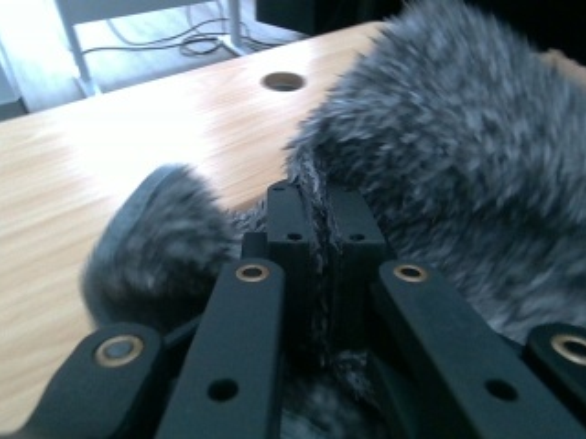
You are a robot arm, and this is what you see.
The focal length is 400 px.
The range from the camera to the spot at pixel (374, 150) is 4.6 inches.
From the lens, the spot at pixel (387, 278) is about 2.9 inches away.
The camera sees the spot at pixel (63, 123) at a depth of 14.7 inches.
